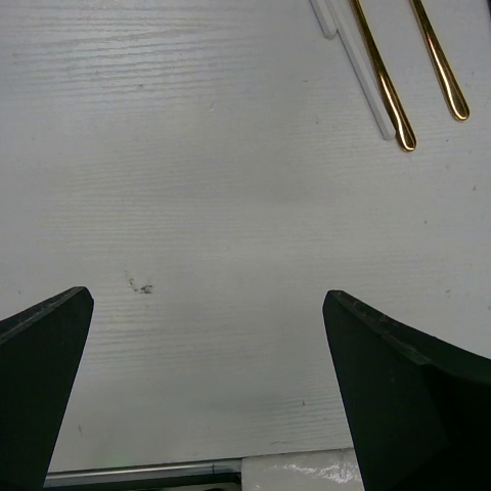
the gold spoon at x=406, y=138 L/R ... right
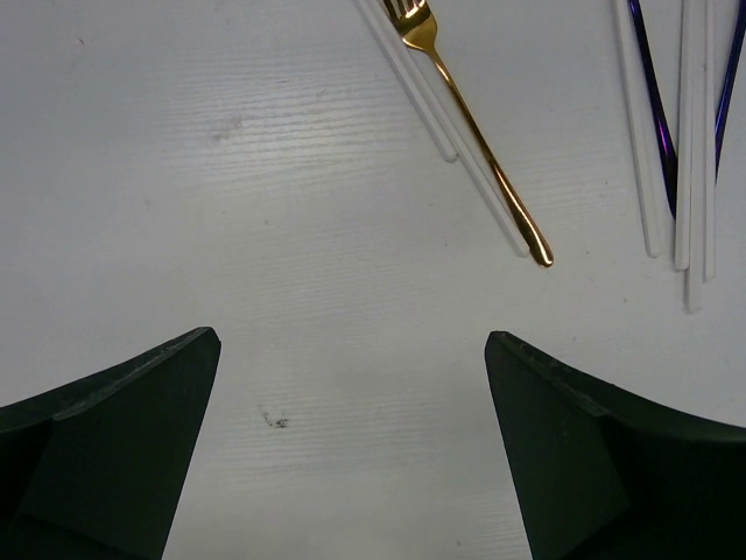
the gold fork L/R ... right
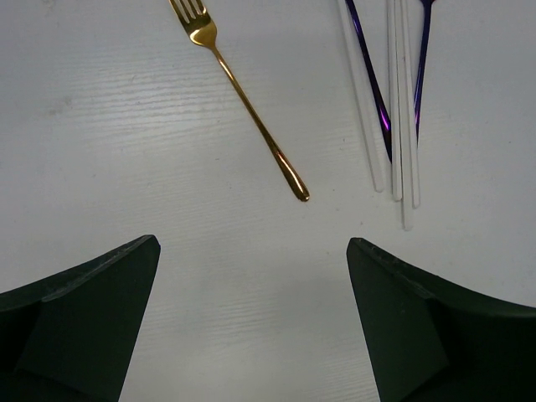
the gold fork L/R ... left
